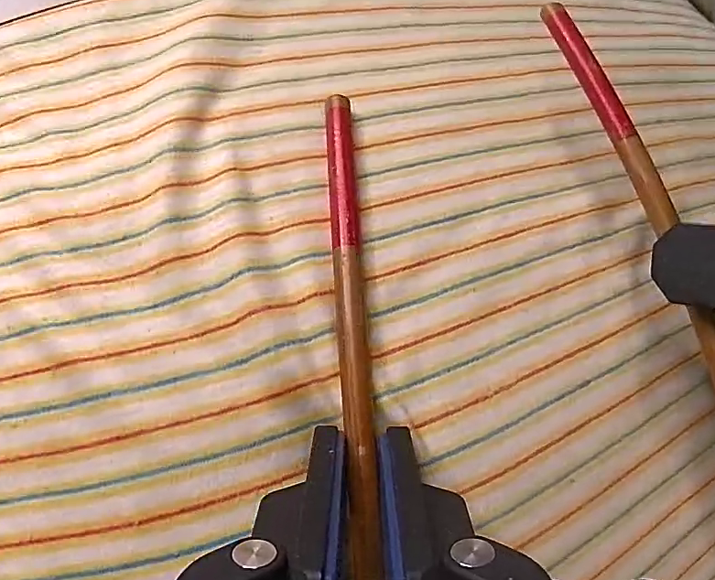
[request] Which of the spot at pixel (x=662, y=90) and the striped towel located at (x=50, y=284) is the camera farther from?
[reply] The spot at pixel (x=662, y=90)
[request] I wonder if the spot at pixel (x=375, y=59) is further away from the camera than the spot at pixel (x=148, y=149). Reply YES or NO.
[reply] YES
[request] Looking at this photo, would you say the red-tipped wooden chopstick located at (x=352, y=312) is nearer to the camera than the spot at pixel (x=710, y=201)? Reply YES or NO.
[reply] YES
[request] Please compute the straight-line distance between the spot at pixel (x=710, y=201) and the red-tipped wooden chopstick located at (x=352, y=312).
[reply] Approx. 0.145 meters
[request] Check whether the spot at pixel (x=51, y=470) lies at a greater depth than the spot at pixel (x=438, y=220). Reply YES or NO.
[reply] NO
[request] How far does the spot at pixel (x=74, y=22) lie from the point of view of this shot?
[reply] Approx. 0.146 meters
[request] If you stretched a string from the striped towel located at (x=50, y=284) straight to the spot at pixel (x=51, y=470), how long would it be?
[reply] Approx. 0.044 meters
